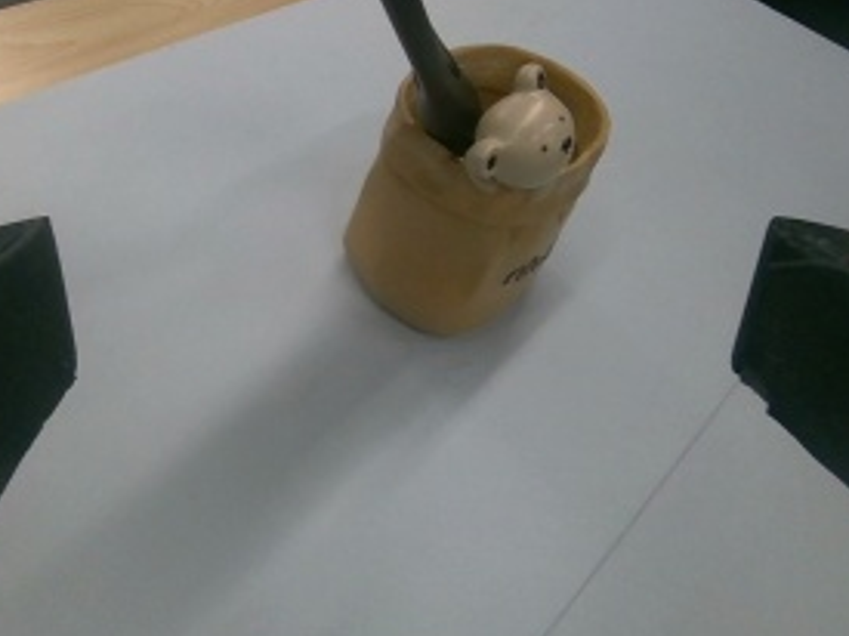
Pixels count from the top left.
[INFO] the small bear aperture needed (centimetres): 2.7
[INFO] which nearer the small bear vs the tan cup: small bear
